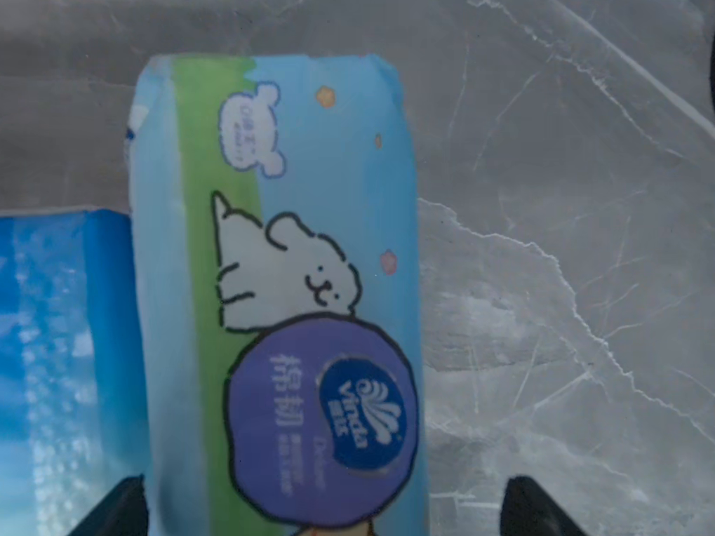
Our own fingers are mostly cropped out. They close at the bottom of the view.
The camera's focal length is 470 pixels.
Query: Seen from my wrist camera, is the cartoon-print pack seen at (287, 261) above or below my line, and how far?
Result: 4.3 cm up
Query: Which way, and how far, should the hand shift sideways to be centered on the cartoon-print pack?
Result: 0.9 cm left
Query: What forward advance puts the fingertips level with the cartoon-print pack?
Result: roughly 1.7 cm
